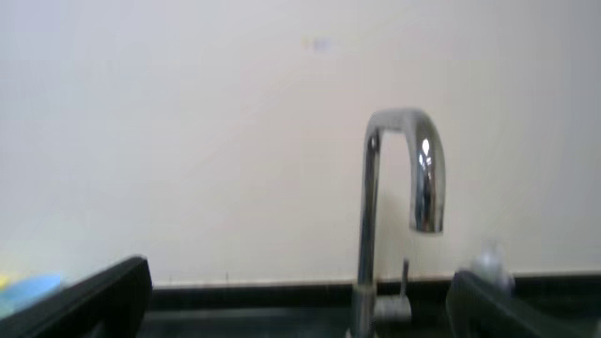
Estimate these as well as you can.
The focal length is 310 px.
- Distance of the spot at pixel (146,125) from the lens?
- About 38.9 centimeters.
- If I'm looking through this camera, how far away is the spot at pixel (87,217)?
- About 40.7 centimeters.
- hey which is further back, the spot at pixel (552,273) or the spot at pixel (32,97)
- The spot at pixel (552,273).
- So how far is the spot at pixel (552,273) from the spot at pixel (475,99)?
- About 28.8 centimeters.
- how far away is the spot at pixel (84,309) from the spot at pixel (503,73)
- About 48.7 centimeters.
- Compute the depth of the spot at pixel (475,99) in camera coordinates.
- About 40.5 centimeters.
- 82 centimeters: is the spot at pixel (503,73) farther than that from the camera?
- No.
